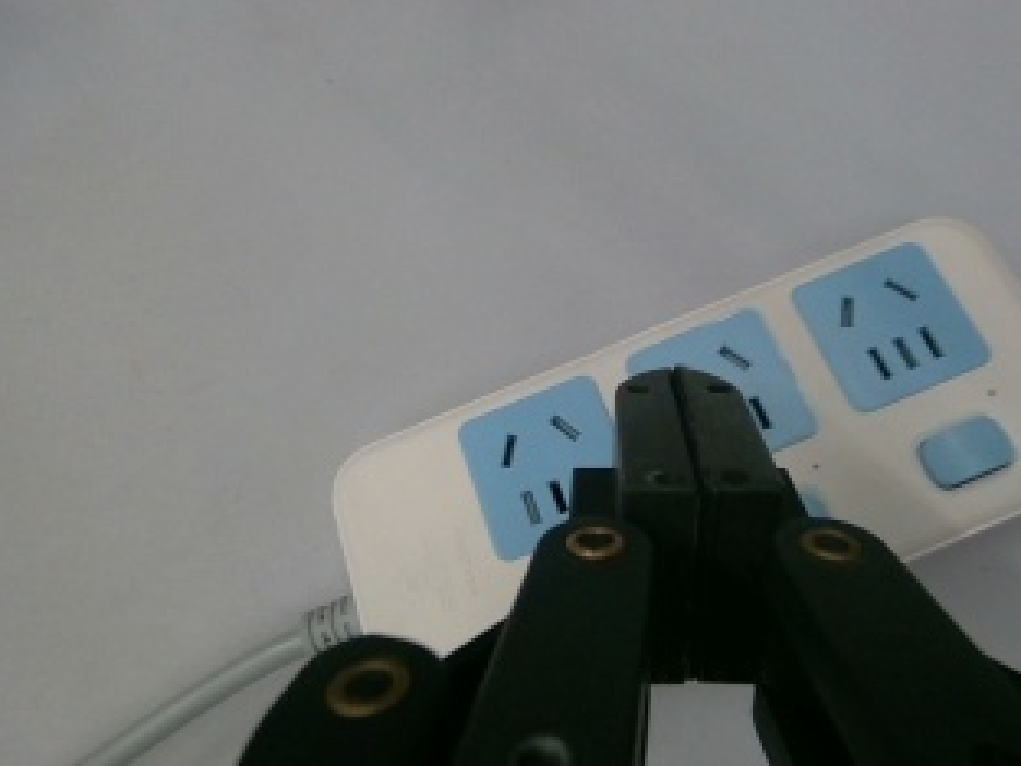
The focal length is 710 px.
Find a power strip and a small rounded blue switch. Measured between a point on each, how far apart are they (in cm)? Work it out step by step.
Power strip: at (927, 410), depth: about 15.3 cm
Small rounded blue switch: at (967, 450), depth: about 14.8 cm
Difference in the image plane: about 1.0 cm
Depth difference = 15.3 - 14.8 = 0.5 cm
Total distance = sqrt(difference in the image plane^2 + depth difference^2) = sqrt(1.0^2 + 0.5^2) = 1.1 cm
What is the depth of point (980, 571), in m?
0.168
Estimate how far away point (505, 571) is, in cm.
15.2
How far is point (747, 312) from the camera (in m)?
0.166
